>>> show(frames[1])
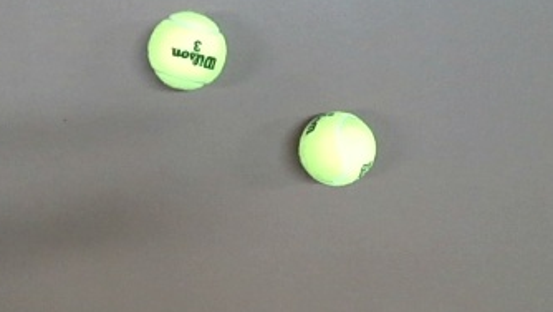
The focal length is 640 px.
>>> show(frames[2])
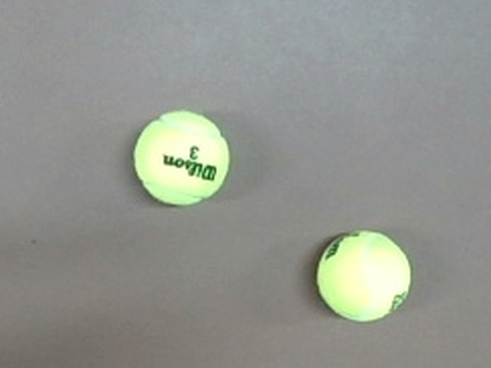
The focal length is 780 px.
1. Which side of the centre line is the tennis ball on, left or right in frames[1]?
left
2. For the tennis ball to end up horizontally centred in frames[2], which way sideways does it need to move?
left
